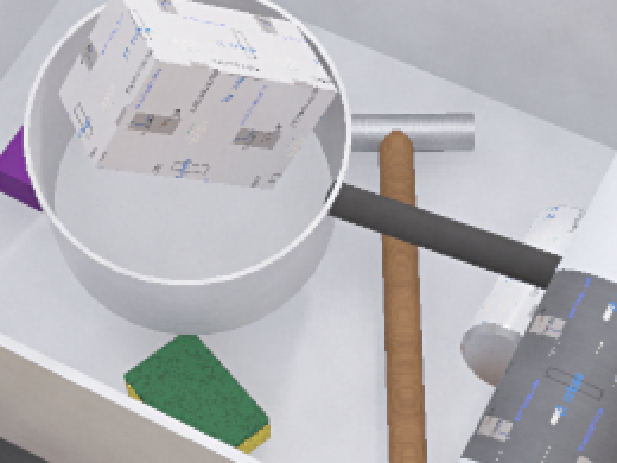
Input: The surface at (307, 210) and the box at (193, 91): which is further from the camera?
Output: surface at (307, 210)
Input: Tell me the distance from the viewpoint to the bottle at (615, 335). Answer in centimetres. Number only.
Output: 84.3
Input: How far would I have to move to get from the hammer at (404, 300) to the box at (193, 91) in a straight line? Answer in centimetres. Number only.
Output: 24.0
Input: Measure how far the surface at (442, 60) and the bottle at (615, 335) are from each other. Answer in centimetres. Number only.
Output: 39.4
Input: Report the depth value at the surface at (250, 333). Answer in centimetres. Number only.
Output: 110.1
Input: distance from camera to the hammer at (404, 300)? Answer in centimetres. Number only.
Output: 108.5
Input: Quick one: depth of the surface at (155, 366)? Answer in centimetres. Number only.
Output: 105.5
